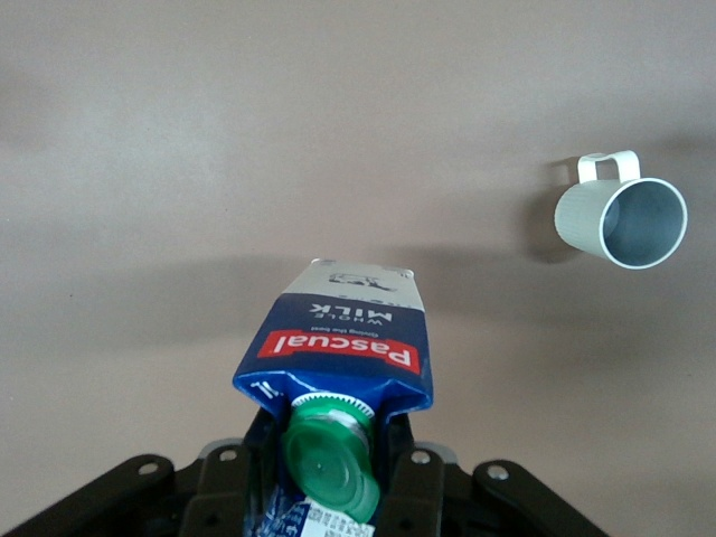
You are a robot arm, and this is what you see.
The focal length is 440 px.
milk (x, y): (337, 348)
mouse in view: no
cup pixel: (621, 219)
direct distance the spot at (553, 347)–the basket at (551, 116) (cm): not in frame
